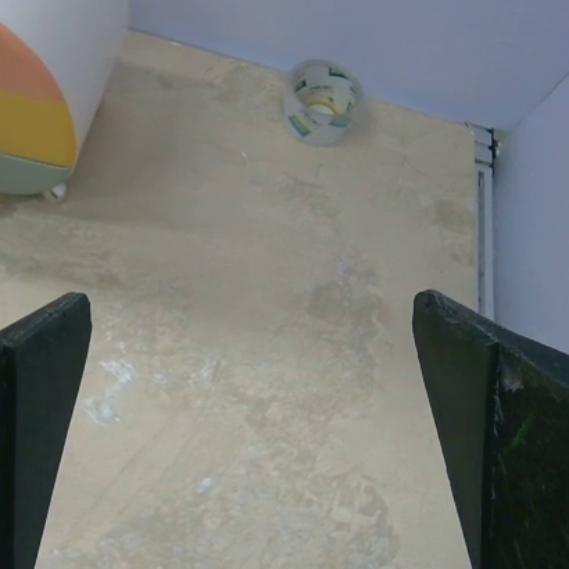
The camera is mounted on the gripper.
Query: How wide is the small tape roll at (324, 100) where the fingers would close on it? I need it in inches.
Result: 3.8 in.
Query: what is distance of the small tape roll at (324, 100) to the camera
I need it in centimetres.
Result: 67.1 cm.
